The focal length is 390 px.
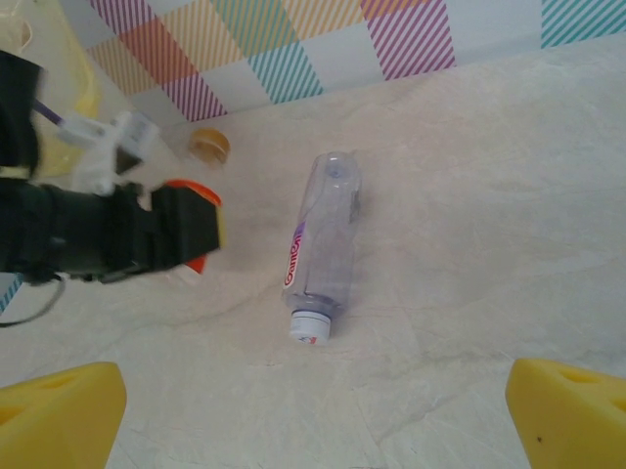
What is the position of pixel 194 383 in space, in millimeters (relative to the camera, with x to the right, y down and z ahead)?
(-109, 141, 364)

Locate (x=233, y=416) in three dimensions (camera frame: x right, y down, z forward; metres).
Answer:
(-0.064, 0.155, 0.327)

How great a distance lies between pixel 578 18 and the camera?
1.251ft

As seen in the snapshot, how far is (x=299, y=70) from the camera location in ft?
1.706

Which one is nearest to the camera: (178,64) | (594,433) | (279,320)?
(594,433)

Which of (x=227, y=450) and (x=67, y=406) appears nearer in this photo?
(x=67, y=406)

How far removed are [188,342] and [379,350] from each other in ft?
0.663

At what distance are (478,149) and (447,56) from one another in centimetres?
15.2

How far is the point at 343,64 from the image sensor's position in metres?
0.494

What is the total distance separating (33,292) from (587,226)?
0.701m

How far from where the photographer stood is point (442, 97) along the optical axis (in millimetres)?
430

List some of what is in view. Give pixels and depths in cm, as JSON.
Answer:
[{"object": "brownish cap", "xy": [208, 145], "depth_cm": 54.8}]

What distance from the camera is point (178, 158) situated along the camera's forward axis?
0.609 m

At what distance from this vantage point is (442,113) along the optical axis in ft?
1.363

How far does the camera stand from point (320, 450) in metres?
0.282

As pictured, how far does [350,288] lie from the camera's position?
33.9 centimetres

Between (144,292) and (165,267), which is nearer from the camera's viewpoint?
(165,267)

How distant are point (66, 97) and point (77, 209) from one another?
0.598 feet
